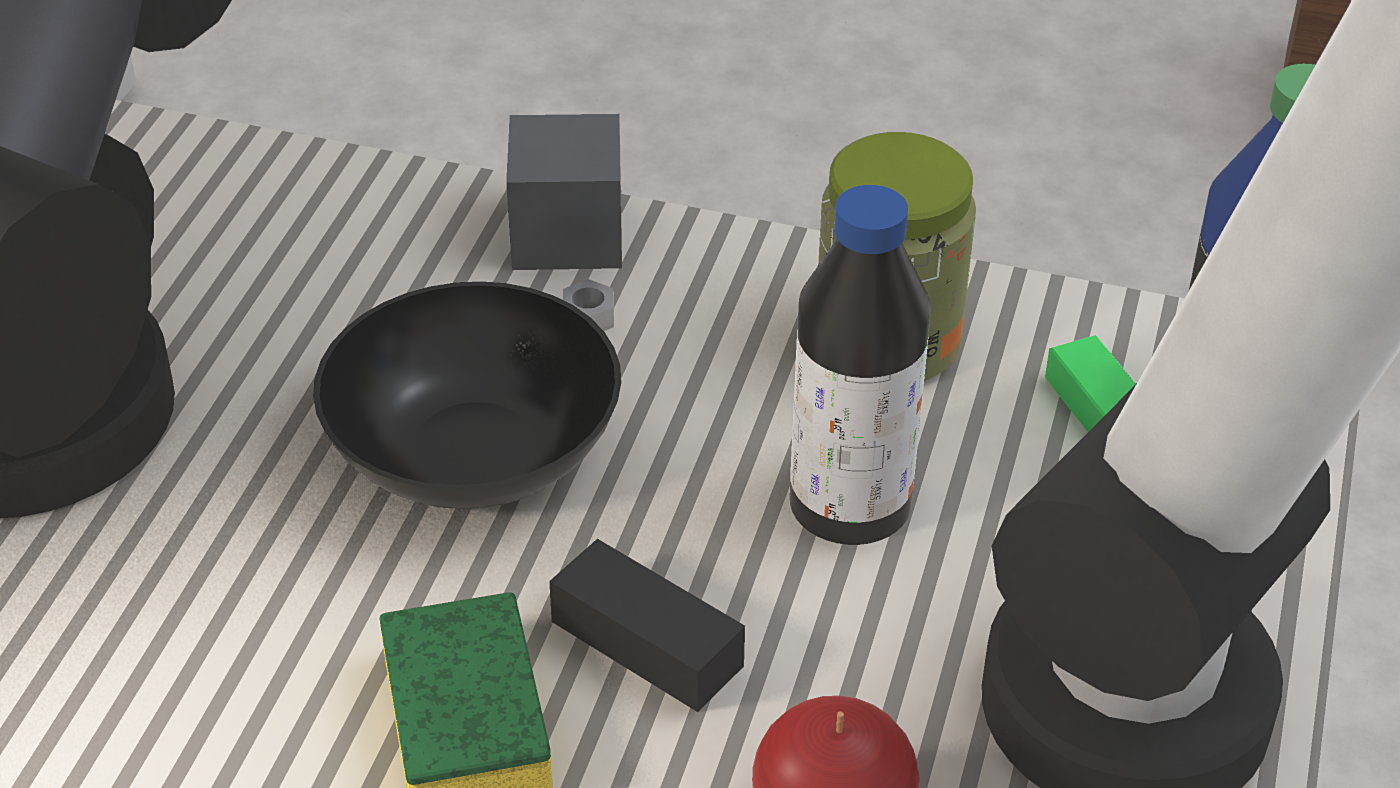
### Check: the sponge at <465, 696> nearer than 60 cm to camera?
No.

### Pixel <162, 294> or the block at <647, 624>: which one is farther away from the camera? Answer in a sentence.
It's pixel <162, 294>.

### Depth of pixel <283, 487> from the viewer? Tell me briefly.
Roughly 106.2 cm.

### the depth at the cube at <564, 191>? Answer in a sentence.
The depth is 114.5 cm.

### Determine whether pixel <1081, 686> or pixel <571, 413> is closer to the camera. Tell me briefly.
Should be pixel <1081, 686>.

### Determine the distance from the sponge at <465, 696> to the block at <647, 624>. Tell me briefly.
About 8.5 cm, straight-line.

